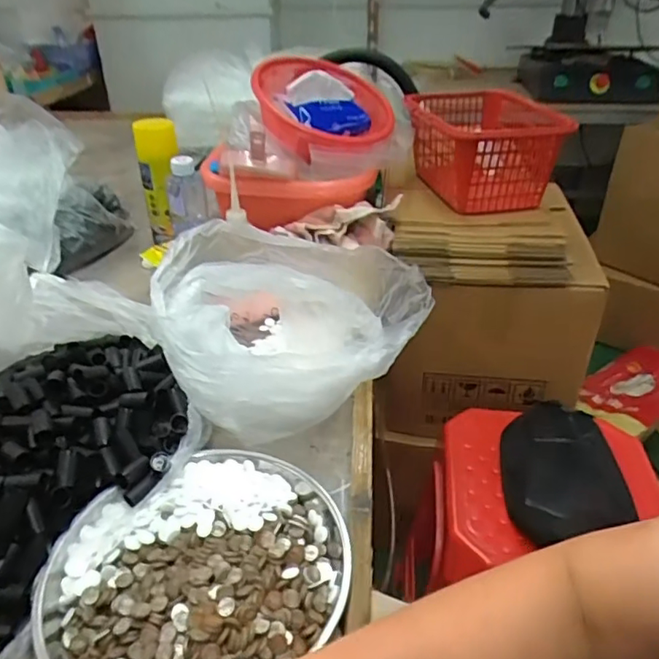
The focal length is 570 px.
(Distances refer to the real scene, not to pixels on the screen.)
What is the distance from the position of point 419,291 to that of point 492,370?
379 mm

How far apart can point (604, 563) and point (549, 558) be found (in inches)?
1.42

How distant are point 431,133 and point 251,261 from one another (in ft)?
1.421

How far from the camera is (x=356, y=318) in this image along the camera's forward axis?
2.110 ft

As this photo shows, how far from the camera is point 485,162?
2.772ft

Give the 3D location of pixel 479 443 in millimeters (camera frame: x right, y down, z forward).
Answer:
(213, 162, 816)

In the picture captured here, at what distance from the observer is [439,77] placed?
204.4 centimetres

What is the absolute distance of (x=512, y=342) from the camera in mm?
905

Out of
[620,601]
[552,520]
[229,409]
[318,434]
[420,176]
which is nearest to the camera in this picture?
[620,601]

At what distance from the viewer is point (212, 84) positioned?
51.24 inches

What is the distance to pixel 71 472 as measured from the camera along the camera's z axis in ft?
1.536

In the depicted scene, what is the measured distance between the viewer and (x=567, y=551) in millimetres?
344

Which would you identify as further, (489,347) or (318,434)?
(489,347)

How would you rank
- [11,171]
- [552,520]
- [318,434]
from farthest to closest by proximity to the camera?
1. [11,171]
2. [552,520]
3. [318,434]

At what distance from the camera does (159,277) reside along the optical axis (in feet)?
1.790

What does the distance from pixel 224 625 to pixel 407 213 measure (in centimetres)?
62.8

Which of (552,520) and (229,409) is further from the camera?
(552,520)

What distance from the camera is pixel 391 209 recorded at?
33.20 inches

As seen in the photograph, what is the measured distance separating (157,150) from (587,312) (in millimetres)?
695

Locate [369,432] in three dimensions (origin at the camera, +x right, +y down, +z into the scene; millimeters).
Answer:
(40, 103, 570)

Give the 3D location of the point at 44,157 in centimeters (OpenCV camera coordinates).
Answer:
(-42.0, -25.5, 84.6)

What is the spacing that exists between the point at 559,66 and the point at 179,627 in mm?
1692

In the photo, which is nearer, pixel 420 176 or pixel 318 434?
pixel 318 434
